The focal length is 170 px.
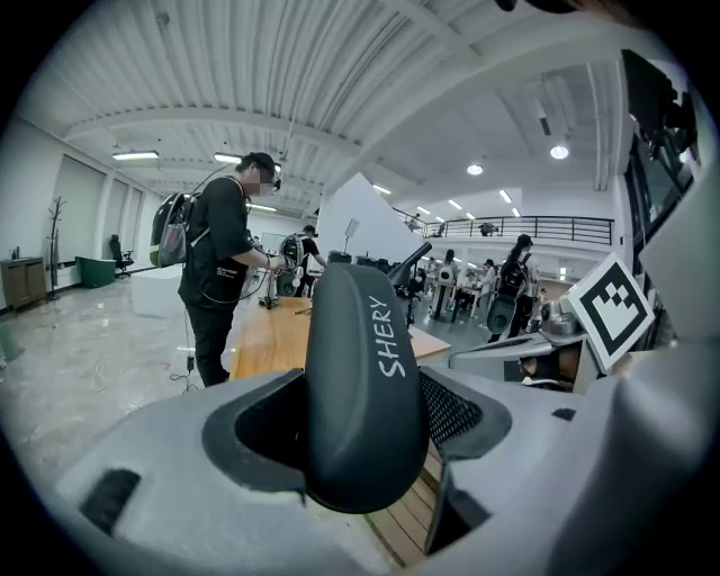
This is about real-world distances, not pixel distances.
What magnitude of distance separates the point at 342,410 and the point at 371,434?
1.7cm

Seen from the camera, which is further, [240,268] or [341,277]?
[240,268]

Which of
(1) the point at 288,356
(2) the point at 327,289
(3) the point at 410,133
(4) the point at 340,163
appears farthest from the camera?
(4) the point at 340,163

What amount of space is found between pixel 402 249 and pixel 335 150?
365.0 cm

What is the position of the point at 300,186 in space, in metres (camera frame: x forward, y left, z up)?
(3.623, 1.386, 2.424)

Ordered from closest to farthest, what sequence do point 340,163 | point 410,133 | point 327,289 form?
point 327,289, point 410,133, point 340,163

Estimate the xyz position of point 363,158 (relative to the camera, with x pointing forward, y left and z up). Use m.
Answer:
(2.217, -0.079, 1.957)

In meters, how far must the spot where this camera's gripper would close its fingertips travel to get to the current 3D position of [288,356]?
0.547

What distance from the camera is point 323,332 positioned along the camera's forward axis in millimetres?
99

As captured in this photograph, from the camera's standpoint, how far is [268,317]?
84.8cm

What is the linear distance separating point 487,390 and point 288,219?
6.099m

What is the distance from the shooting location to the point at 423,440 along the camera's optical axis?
6.1cm

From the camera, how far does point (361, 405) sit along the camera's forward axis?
67 millimetres

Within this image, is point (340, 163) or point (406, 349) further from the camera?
point (340, 163)

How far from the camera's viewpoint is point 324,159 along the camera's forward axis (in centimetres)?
271.1

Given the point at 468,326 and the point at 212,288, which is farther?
the point at 468,326

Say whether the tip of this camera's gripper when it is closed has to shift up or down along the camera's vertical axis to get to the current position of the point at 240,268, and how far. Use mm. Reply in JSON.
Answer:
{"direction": "up", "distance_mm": 156}

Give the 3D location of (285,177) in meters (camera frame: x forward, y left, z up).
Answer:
(3.390, 1.715, 2.568)

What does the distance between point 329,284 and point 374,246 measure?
4.640 meters

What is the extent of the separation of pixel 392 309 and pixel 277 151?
12.260ft

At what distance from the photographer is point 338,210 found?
380.8cm

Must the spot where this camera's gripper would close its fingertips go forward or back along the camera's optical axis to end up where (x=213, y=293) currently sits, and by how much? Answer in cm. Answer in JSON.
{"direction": "forward", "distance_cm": 60.9}

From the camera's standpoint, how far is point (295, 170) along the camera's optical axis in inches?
123.97

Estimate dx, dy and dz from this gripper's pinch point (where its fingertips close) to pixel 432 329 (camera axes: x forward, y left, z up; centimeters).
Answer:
(269.0, -128.5, -68.6)

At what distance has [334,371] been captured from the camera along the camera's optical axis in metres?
0.080

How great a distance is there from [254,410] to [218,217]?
3.068 feet

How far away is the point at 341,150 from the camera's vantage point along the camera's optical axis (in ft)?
6.821
